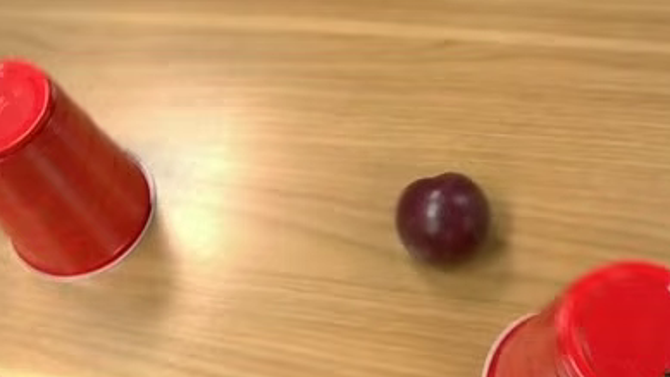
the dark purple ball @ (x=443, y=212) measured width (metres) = 0.051
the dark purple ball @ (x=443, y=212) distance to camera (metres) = 0.357
